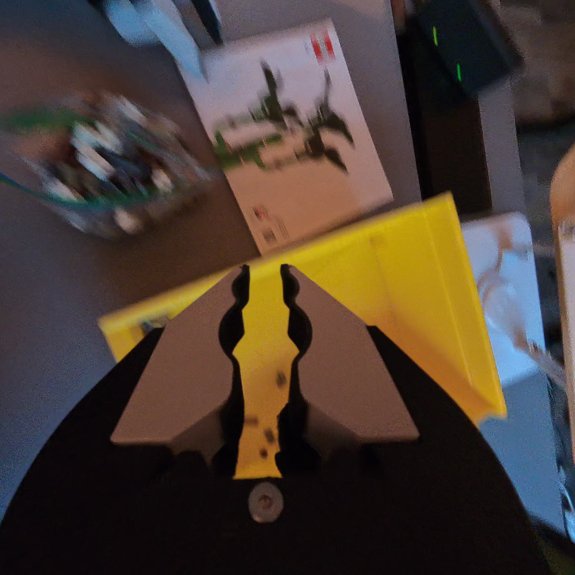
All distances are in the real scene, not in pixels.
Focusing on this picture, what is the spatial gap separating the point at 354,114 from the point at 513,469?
0.53m

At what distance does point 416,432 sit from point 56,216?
0.30 meters

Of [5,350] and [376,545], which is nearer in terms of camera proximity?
[376,545]

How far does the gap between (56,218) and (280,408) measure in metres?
0.27

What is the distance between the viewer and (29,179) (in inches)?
9.18

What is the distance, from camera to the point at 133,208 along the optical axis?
0.708 ft

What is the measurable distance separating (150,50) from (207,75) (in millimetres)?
52

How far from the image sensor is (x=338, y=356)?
8.5 cm

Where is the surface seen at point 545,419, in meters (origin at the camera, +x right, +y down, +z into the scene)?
(0.384, 0.201, 0.469)

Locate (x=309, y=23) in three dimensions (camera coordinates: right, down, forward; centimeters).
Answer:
(2.0, -27.7, 32.3)

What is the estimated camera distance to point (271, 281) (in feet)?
1.01

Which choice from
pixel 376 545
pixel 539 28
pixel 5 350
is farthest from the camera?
pixel 539 28

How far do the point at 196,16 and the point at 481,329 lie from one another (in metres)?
0.39

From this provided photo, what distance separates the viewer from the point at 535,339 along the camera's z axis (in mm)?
445

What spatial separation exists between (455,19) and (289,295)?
413 millimetres

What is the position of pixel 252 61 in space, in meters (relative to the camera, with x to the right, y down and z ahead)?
(-0.037, -0.223, 0.299)

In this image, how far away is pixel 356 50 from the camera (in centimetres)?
34.3

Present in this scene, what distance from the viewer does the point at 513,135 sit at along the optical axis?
0.43m

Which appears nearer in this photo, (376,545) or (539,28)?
(376,545)

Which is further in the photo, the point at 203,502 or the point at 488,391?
the point at 488,391

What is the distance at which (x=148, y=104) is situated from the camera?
26.6 centimetres

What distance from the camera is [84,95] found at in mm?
248

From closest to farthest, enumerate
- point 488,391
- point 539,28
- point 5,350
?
1. point 5,350
2. point 488,391
3. point 539,28
